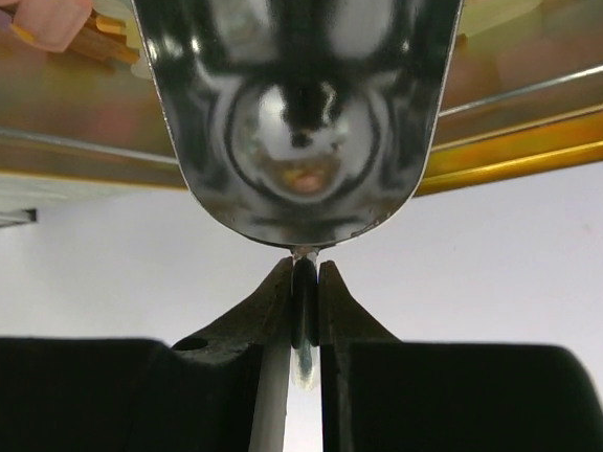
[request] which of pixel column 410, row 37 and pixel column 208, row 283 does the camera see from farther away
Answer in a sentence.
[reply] The more distant is pixel column 208, row 283.
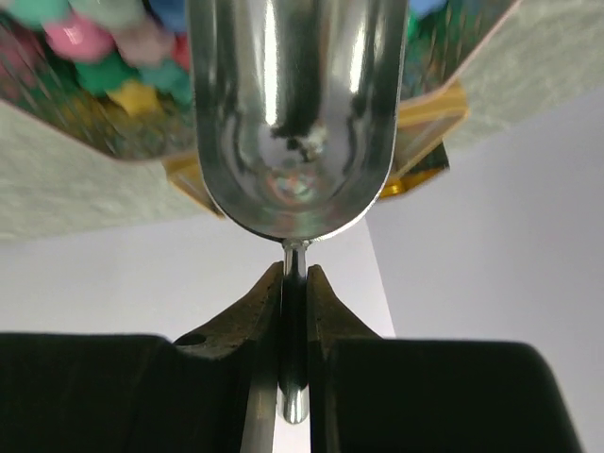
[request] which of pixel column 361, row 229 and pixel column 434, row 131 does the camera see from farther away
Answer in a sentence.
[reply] The more distant is pixel column 361, row 229.
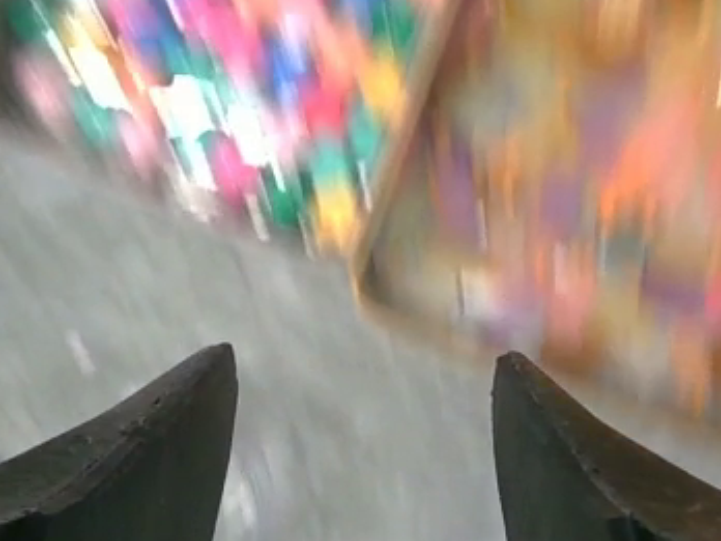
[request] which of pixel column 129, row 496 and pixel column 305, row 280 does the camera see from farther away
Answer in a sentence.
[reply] The more distant is pixel column 305, row 280.
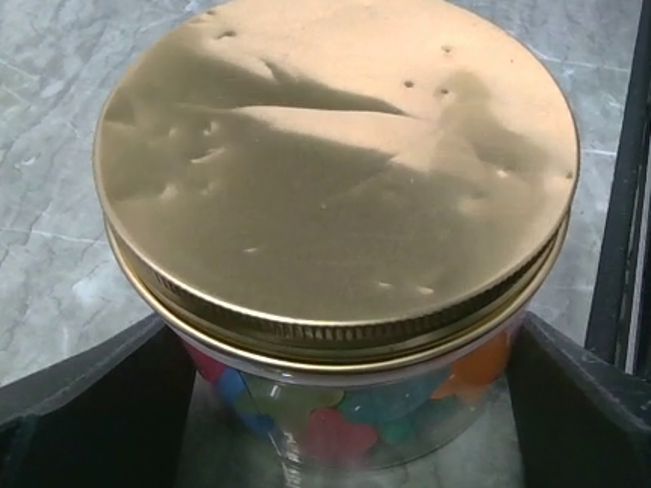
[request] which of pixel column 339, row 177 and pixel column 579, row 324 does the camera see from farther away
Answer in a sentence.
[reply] The more distant is pixel column 579, row 324.
